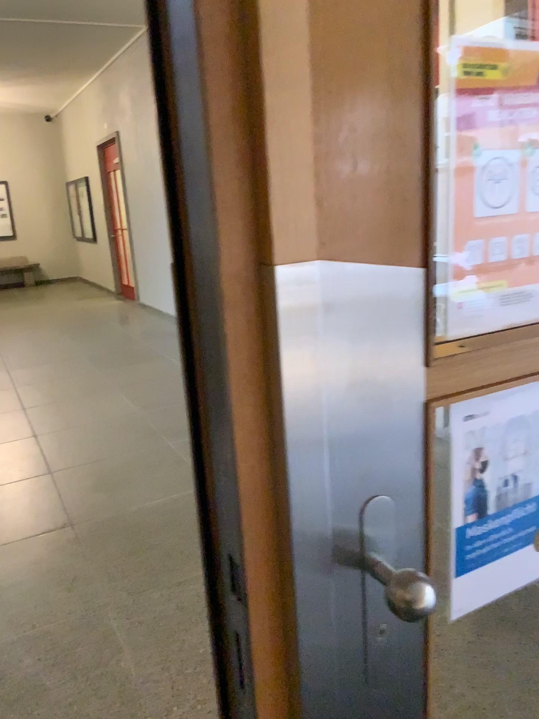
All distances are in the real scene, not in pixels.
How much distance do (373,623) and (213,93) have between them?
55cm

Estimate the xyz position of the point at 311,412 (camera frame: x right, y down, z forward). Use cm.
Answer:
(4, 6, 57)

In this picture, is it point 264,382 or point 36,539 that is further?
point 36,539

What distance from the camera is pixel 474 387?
67 cm

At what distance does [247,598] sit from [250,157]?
0.42 metres

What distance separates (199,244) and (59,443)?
352 cm

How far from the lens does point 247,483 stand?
55cm

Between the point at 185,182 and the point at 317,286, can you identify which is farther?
the point at 317,286

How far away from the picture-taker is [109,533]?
264cm

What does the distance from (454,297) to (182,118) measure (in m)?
0.35

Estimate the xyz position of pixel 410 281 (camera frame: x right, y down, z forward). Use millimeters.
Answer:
(140, -70, 590)

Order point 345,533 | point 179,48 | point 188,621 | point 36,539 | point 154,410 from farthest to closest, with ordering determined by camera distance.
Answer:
1. point 154,410
2. point 36,539
3. point 188,621
4. point 345,533
5. point 179,48

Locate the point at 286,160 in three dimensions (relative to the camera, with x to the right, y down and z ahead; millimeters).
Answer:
(15, -161, 504)

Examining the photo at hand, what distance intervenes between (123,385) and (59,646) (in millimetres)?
2962

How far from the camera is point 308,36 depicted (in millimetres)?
488

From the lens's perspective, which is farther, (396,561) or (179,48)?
(396,561)

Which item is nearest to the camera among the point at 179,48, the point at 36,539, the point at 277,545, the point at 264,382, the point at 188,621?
the point at 179,48

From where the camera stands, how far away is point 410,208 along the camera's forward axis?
58cm

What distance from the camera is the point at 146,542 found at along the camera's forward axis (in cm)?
256

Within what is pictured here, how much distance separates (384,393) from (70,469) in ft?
10.1

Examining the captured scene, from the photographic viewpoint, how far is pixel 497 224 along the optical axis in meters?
0.66

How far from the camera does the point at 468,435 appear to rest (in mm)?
704

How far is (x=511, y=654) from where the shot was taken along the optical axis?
71.3 inches
